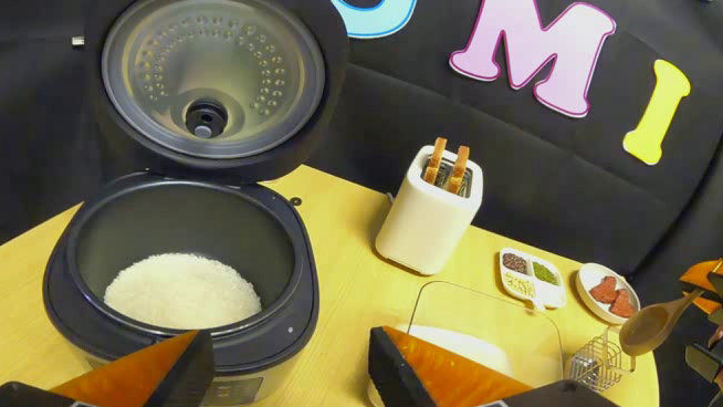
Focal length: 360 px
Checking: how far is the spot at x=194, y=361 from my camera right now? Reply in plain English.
The camera is 11.2 cm from the spot at x=194, y=361.

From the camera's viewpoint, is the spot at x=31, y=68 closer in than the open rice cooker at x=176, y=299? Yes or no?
no

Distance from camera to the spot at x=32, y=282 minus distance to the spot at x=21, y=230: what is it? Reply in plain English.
Approximately -32.8 cm.

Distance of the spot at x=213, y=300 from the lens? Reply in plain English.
It's about 33.0 cm away.

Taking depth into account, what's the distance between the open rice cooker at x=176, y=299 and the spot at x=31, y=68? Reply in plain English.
Somewhere around 72.7 cm.

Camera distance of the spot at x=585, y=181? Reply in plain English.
Looks like 76.2 cm.

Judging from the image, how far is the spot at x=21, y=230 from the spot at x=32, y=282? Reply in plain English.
Estimated: 59.3 cm.

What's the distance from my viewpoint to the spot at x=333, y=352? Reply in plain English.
39.2 cm or so.

